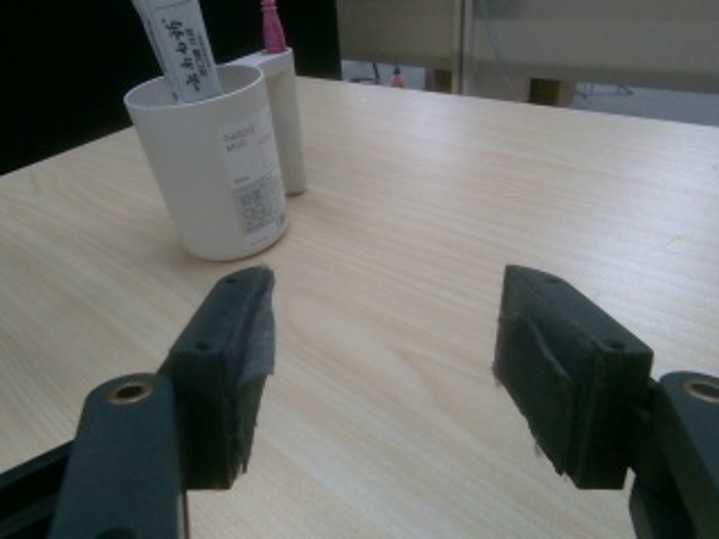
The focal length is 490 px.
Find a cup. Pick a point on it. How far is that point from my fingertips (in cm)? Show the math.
Where the fingertips would meet: at (379, 297), depth ≈ 11.2 cm
Cup: at (207, 140), depth ≈ 24.5 cm
Ahead = object depth − fingertip depth = 24.5 − 11.2 = 13.3 cm
Right of the fingertips ≈ -7.5 cm
Down from the fingertips ≈ -7.1 cm
Straight-line distance = √(ahead² + right² + down²) = √(13.3² + (-7.5)² + (-7.1)²) = 16.8 cm
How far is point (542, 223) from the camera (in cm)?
29.1
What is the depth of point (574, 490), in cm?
16.0
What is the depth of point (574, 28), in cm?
137.8
